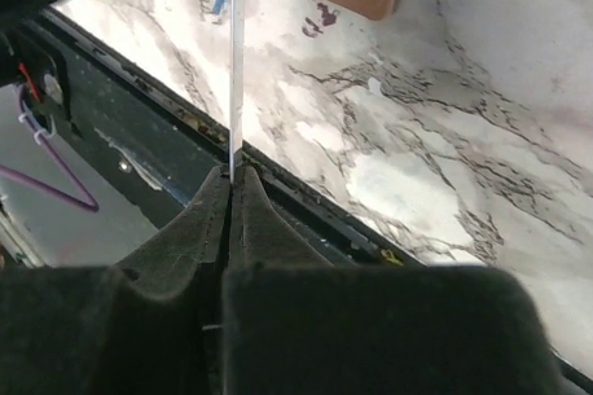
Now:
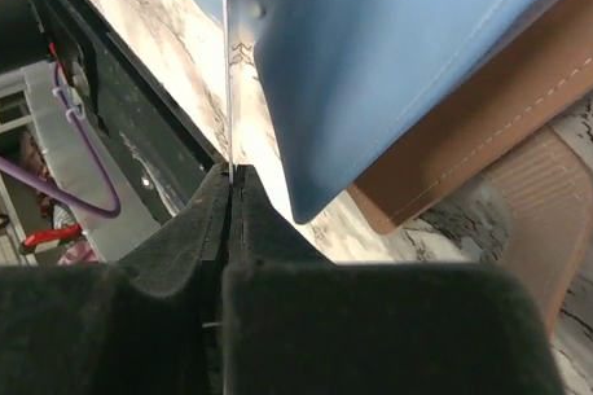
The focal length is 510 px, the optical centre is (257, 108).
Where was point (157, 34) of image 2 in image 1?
[128, 18]
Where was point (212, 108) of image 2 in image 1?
[182, 64]
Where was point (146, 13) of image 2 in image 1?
[118, 4]
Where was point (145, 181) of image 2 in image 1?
[123, 165]
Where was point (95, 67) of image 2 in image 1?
[66, 76]
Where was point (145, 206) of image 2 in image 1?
[123, 195]
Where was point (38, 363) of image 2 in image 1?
on the gripper
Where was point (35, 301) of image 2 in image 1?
on the gripper
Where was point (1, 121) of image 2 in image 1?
out of view
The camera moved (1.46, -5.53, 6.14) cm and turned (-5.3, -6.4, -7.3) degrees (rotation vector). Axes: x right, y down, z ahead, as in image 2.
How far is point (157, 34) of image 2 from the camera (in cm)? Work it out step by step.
Same point in image 1: (128, 18)
Lens distortion: small
Corrected for the turn = (128, 18) rotated by (5.3, 6.4, 7.3) degrees = (200, -41)
Shift in y = -41 - 34 = -75 px
Pixels from centre = -41 - 108 = -149 px
Depth = (focal length × move down - pixels from centre × move ahead) / shift = (510 × (-5.53) - (-149) × 6.14) / (-75) = (-2820.3 - (-914.86)) / (-75) = -1905.44 / (-75) = 25.4 cm
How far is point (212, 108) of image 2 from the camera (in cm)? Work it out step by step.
Same point in image 1: (182, 64)
Lens distortion: small
Corrected for the turn = (182, 64) rotated by (5.3, 6.4, 7.3) degrees = (248, 11)
Shift in y = 11 - 108 = -97 px
Pixels from centre = 11 - 108 = -97 px
Depth = (focal length × move down - pixels from centre × move ahead) / shift = (510 × (-5.53) - (-97) × 6.14) / (-97) = (-2820.3 - (-595.58)) / (-97) = -2224.72 / (-97) = 22.9 cm
